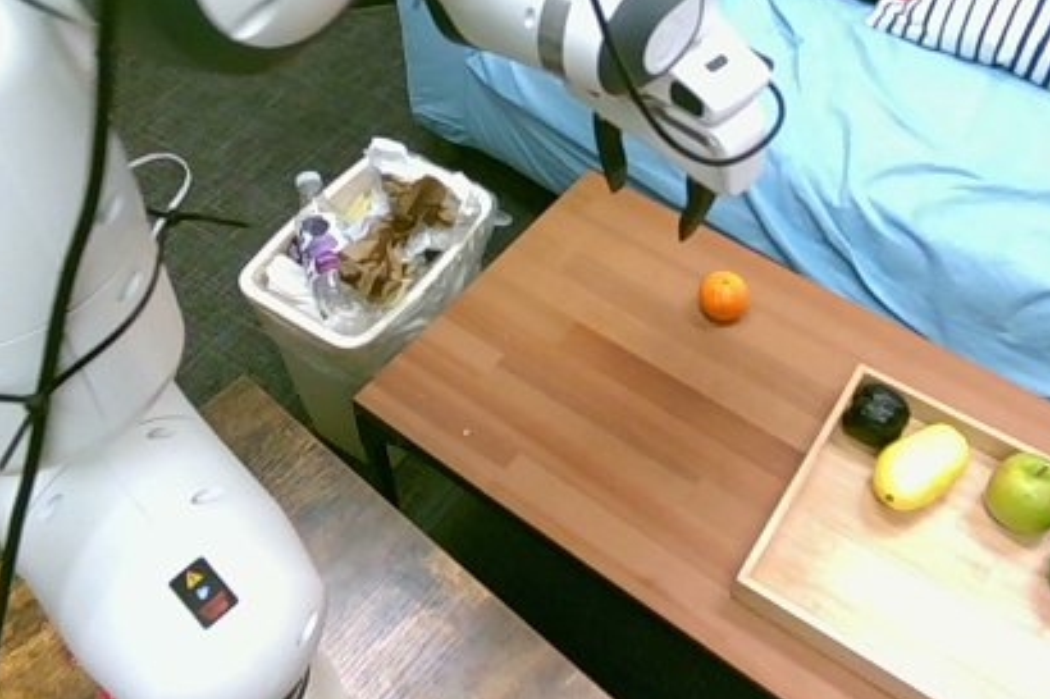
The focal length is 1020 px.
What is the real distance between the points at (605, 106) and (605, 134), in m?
0.04
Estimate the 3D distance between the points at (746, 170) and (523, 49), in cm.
21.7
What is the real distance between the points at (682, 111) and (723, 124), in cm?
3.3
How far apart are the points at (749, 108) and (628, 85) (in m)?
0.14
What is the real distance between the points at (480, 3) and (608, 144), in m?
0.27
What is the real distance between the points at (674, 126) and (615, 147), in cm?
11.2
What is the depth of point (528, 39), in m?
0.67
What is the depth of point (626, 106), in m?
0.84
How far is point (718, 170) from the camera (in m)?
0.79
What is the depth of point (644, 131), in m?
0.84
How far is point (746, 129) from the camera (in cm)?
76.4
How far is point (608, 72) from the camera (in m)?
0.66
